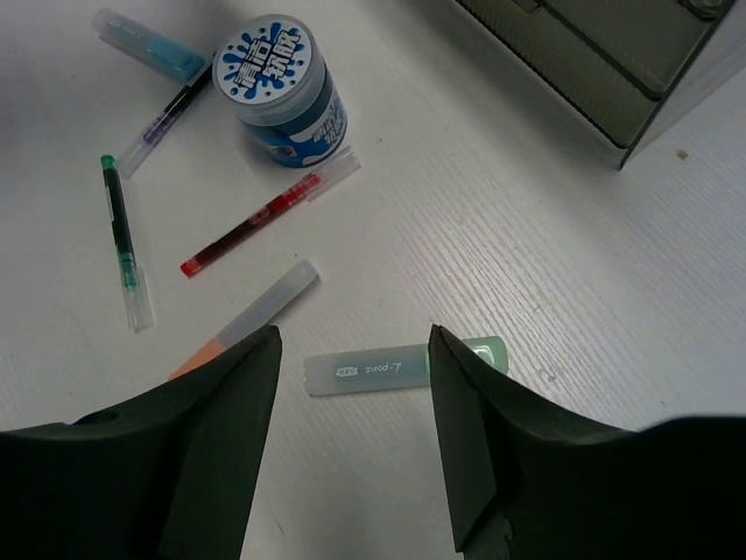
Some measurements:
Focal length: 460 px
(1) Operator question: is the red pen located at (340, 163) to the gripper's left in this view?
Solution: yep
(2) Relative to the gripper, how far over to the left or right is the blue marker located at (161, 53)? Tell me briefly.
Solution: About 16.0 cm to the left, I think.
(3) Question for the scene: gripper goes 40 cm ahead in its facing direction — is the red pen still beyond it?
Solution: nope
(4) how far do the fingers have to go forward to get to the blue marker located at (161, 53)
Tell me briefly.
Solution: 27.9 cm ahead.
